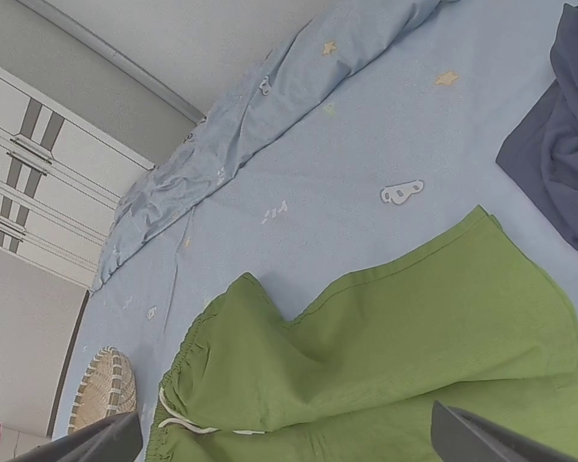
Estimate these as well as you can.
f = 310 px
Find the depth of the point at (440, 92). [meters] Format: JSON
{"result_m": 0.389}
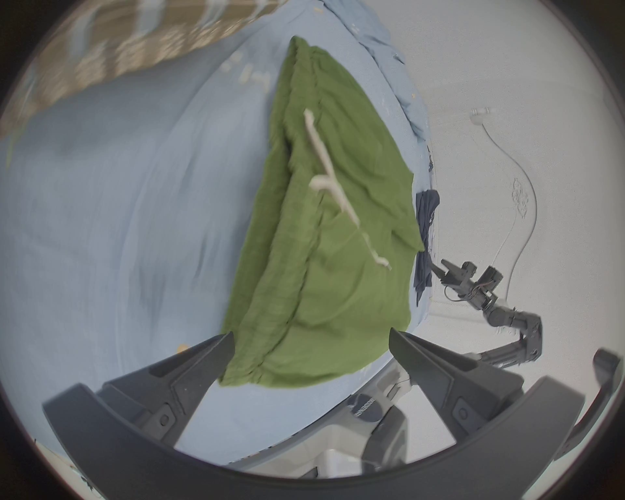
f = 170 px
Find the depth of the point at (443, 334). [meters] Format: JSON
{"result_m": 0.706}
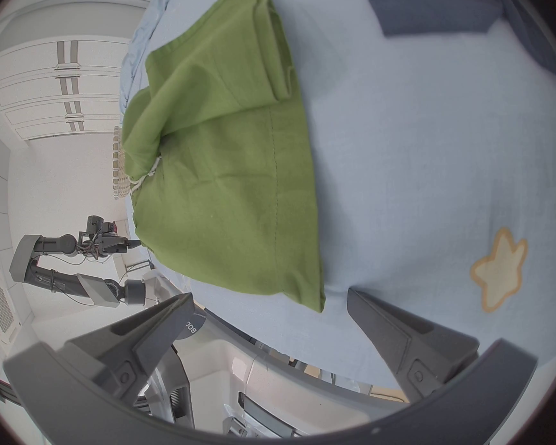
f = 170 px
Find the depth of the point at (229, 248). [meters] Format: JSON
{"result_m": 0.124}
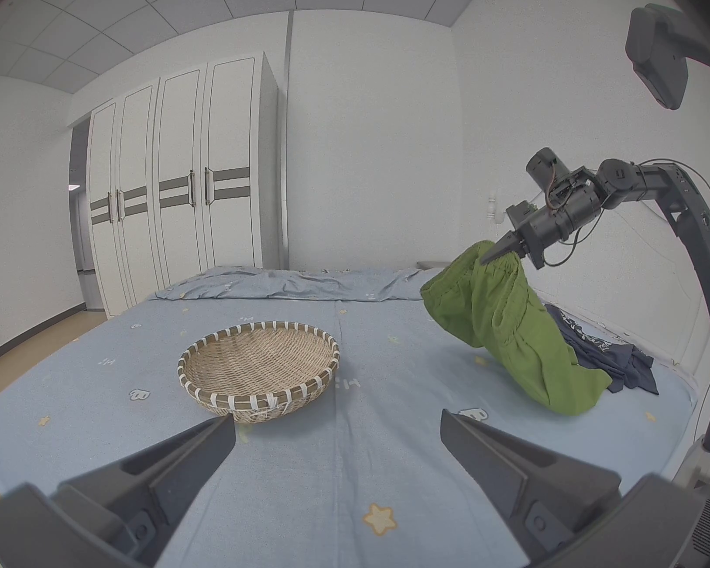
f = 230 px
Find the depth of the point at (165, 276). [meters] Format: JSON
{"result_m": 1.300}
